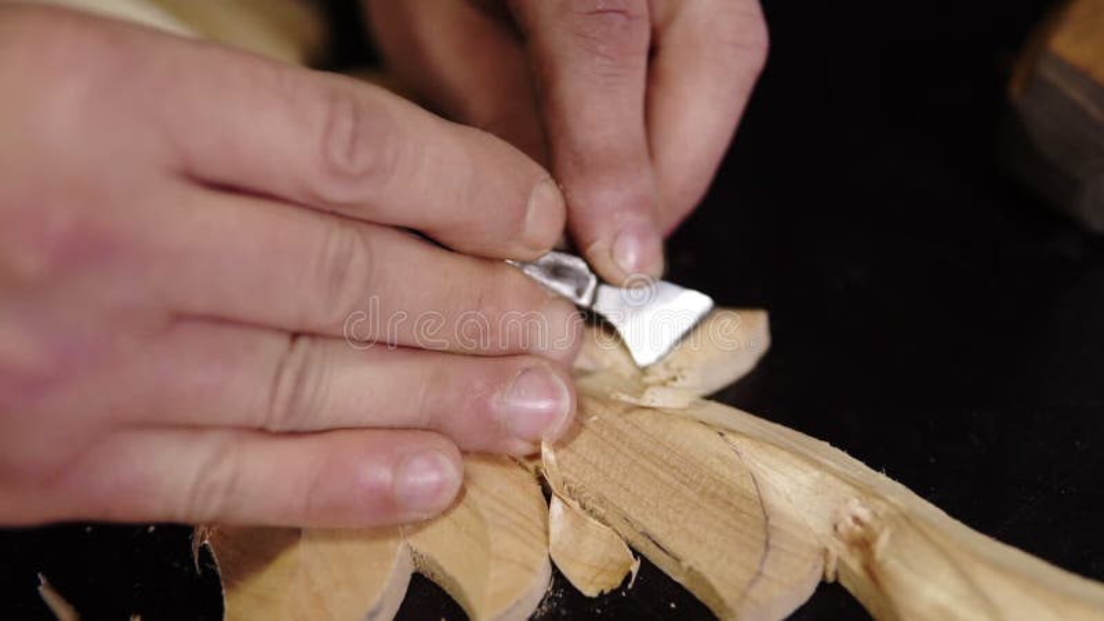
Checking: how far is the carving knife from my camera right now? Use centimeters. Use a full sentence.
Seen from the camera, the carving knife lies at a depth of 26 cm.
